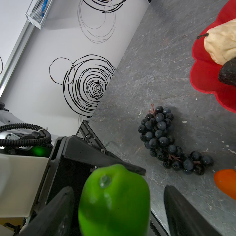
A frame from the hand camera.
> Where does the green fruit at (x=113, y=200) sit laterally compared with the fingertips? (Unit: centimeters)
0.2 to the left
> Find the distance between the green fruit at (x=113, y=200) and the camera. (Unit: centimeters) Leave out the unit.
7.7
